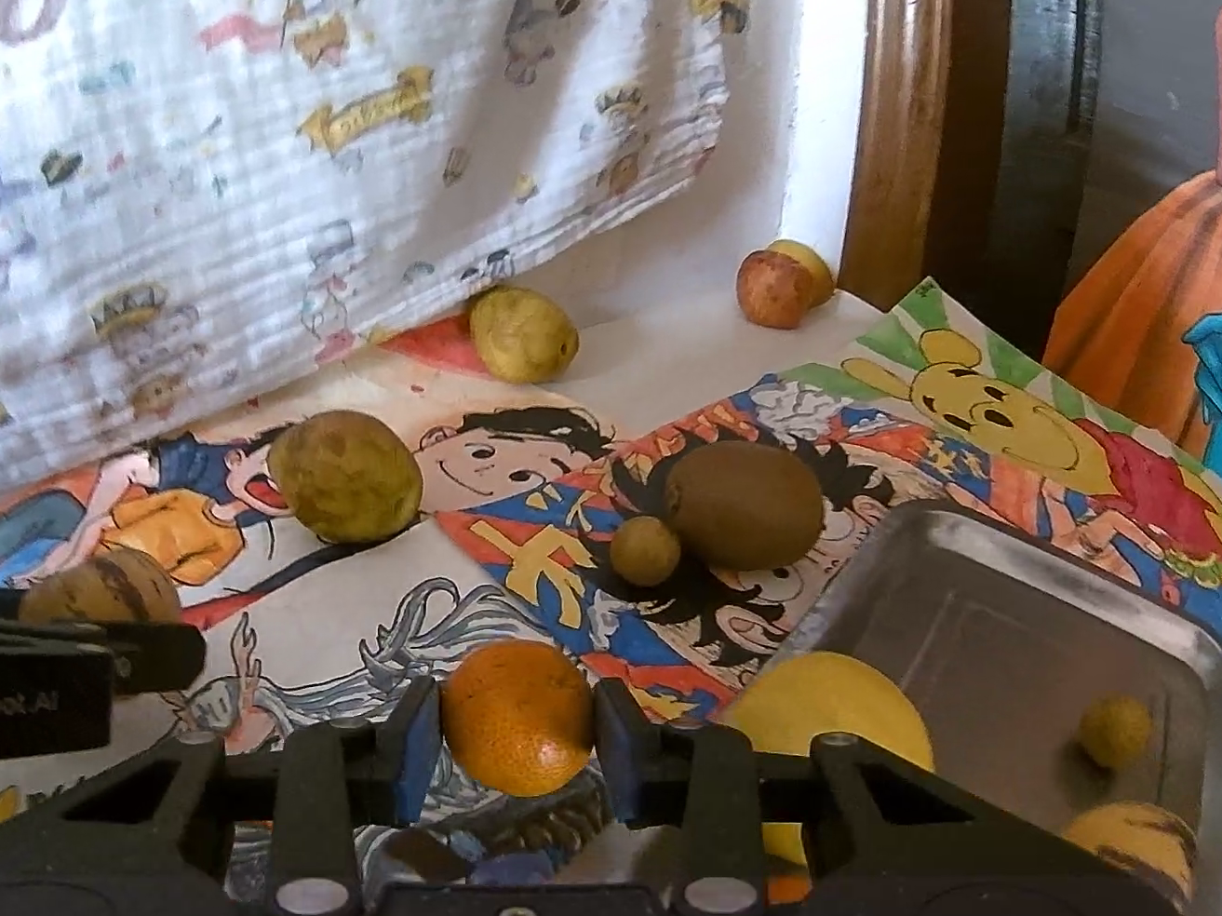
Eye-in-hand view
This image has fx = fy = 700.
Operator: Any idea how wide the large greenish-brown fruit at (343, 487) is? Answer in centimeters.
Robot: Around 5.2 cm.
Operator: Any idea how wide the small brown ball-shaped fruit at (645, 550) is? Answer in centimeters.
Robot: Around 2.7 cm.
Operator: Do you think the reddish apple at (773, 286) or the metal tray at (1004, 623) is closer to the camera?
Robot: The metal tray.
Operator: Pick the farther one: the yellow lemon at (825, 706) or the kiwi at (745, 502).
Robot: The kiwi.
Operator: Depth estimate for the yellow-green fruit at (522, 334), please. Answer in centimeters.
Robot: Around 38.0 cm.
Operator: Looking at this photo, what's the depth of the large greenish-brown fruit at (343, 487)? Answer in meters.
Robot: Around 0.252 m.
